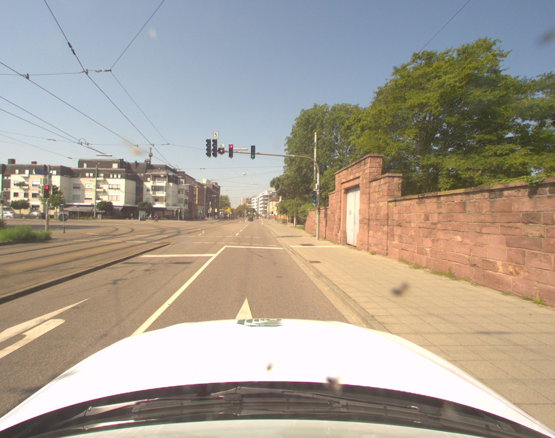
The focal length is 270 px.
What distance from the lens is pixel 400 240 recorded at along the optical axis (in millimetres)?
8875

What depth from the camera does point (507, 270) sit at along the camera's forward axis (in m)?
5.23

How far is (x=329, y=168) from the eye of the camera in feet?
90.6

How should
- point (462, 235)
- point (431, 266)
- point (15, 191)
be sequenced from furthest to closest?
point (15, 191) → point (431, 266) → point (462, 235)

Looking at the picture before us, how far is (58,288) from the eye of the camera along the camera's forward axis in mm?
5449

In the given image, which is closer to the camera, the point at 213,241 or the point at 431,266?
the point at 431,266

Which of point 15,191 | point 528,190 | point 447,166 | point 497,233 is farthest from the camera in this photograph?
point 15,191

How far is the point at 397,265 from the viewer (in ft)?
26.4

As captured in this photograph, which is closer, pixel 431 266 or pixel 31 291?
pixel 31 291

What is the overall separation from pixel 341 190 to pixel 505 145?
33.3 ft

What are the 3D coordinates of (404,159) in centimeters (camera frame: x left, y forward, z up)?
(-803, 1826, 381)

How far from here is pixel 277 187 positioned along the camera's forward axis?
3108 cm

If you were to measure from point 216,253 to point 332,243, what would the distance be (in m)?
6.87

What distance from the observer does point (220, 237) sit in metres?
18.5

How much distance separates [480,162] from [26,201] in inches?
3266

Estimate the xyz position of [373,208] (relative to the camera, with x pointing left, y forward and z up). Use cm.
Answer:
(-361, 1077, 40)

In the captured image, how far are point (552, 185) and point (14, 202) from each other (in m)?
81.5

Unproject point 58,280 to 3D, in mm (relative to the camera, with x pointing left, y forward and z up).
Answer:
(5096, 5951, -1422)

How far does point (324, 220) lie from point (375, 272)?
39.1ft

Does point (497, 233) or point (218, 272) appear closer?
point (497, 233)

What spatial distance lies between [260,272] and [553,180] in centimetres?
578

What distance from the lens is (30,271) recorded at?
267 inches

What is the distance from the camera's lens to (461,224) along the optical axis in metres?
6.35
